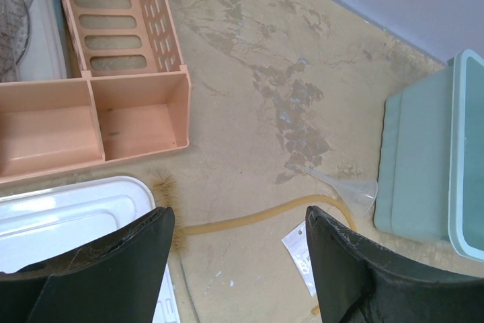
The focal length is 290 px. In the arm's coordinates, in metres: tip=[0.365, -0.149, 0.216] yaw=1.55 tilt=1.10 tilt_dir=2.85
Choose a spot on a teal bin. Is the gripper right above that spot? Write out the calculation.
Teal bin: pixel (456, 181)
Spot straight below the gripper: (161, 217)
Offset right in the picture ≈ 0.322 m
Offset up in the picture ≈ 0.047 m
Picture right, in the arm's axes = (cos(yaw), sin(yaw)) = (cos(1.55), sin(1.55)) = (0.021, 1.000)
Picture up, in the arm's axes = (-sin(yaw), cos(yaw)) = (-1.000, 0.021)
Move = offset right × picture right + offset up × picture up = 0.322 × (0.021, 1.000) + 0.047 × (-1.000, 0.021) = (-0.040, 0.323) m
Target = tip + move = (0.365, -0.149) + (-0.040, 0.323) = (0.325, 0.174) m
Distance to move = √((-0.040)² + 0.323²) = 0.325 m
Lined up (within 0.02 m)? 0.325 ≥ 0.02, so no
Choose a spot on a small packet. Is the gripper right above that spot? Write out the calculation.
Small packet: pixel (294, 240)
Spot straight below the gripper: (161, 217)
Offset right in the picture ≈ 0.180 m
Offset up in the picture ≈ -0.028 m
Picture right, in the arm's axes = (cos(yaw), sin(yaw)) = (cos(1.55), sin(1.55)) = (0.021, 1.000)
Picture up, in the arm's axes = (-sin(yaw), cos(yaw)) = (-1.000, 0.021)
Move = offset right × picture right + offset up × picture up = 0.180 × (0.021, 1.000) + (-0.028) × (-1.000, 0.021) = (0.032, 0.179) m
Target = tip + move = (0.365, -0.149) + (0.032, 0.179) = (0.397, 0.030) m
Distance to move = √(0.032² + 0.179²) = 0.182 m
Lined up (within 0.02 m)? 0.182 ≥ 0.02, so no
